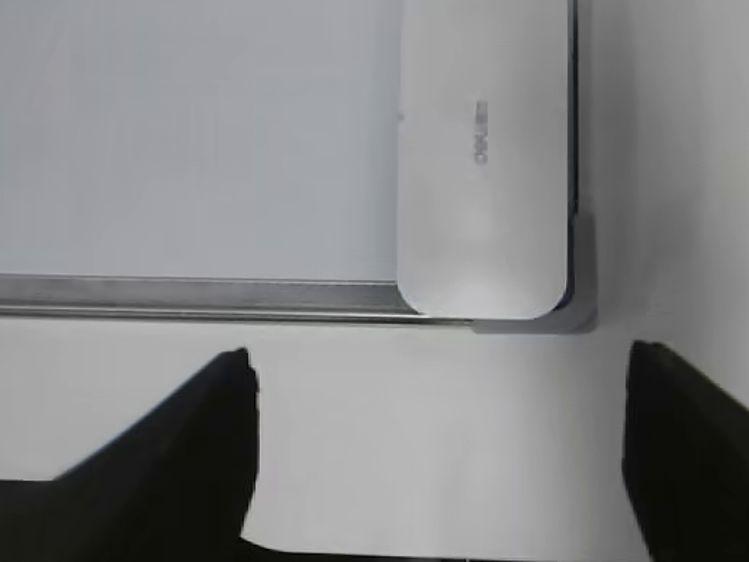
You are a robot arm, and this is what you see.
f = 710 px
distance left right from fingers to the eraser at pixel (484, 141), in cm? Roughly 2.2 cm right for the eraser at pixel (484, 141).
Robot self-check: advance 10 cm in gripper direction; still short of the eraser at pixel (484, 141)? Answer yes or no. yes
